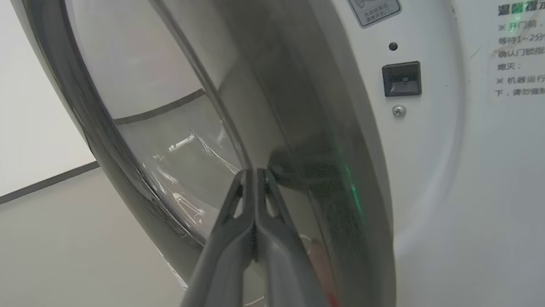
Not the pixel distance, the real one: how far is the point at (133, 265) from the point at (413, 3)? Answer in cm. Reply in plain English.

approx 81.3cm

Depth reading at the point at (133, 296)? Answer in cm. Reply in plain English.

That's 66.9cm.

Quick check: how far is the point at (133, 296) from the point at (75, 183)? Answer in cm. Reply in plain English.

The distance is about 77.7cm.

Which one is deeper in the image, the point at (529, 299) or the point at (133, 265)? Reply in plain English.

Probably the point at (133, 265).

